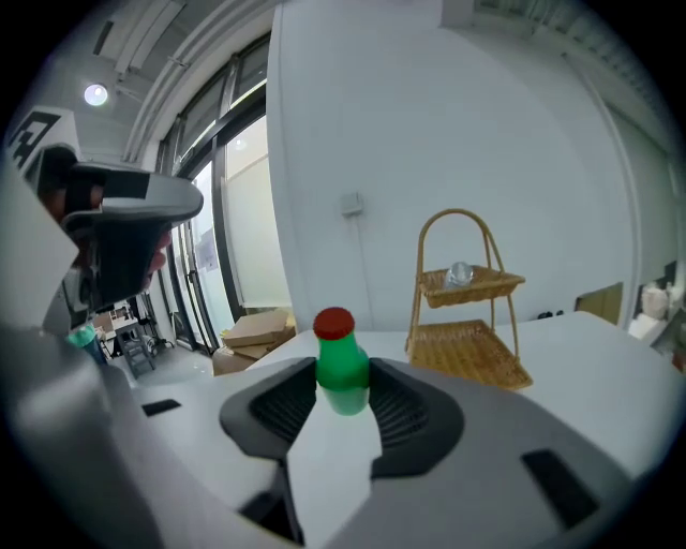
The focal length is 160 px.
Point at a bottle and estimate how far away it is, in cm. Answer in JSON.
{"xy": [341, 362], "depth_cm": 8.3}
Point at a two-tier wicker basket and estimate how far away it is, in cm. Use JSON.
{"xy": [467, 350], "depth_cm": 31.9}
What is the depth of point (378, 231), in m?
0.61
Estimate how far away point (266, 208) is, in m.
1.14
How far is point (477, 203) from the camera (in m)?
0.47
